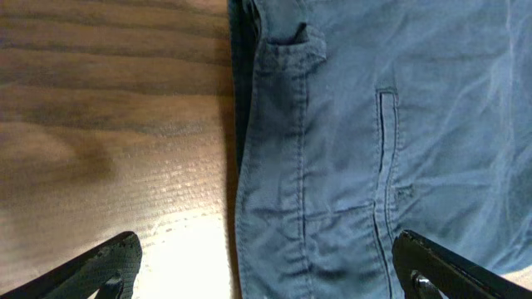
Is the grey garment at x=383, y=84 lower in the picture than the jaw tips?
No.

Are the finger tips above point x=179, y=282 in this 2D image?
Yes.

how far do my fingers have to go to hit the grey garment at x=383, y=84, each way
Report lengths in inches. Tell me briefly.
The fingertips need to go 2.9in to the right, 1.4in up and 4.0in forward.

